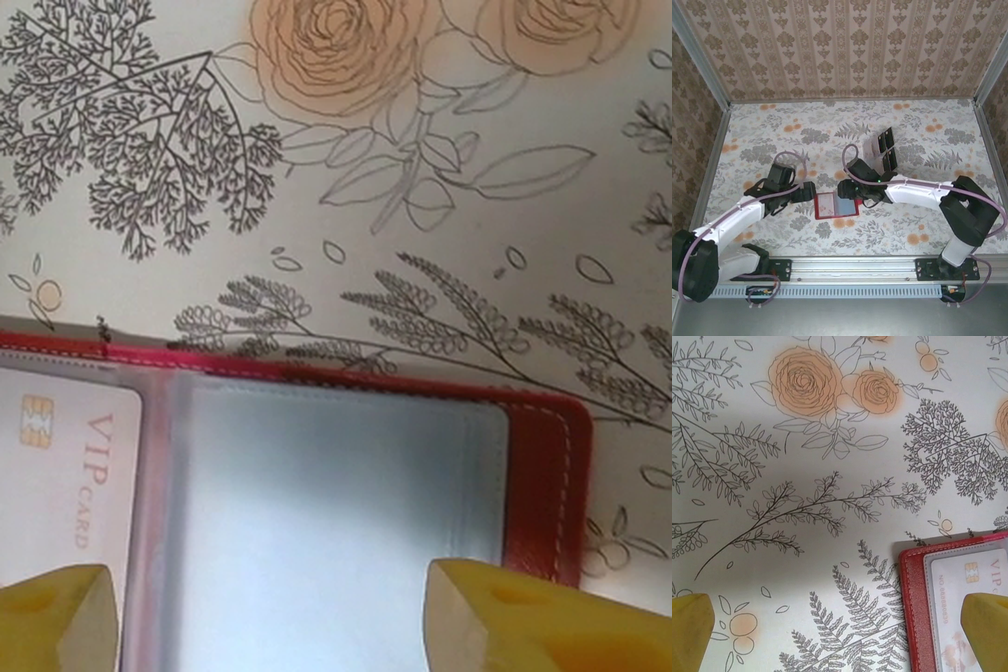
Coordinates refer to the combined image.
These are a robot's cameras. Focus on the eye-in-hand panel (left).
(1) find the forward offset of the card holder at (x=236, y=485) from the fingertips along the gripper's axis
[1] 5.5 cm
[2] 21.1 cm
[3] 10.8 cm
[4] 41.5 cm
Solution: [1]
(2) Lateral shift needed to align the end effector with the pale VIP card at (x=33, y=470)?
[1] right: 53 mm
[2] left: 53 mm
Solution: [2]
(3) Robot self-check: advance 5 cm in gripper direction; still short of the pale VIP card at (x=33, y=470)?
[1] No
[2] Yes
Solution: [2]
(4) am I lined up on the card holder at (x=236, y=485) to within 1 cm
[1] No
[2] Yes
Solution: [1]
